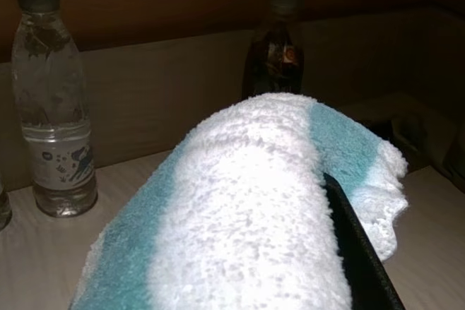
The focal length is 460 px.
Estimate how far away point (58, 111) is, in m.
0.419
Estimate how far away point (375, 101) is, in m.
0.785
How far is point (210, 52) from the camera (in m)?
0.552
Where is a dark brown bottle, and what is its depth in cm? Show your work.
Pixel: (274, 61)
Edges: (252, 40), (301, 45)
Apparent size = √((301 − 252)² + (45 − 40)²) = 49 px
True size ≈ 5.2 cm
Depth = focal length × true size / apparent size = 460 × 5.2 / 49 = 48.8 cm
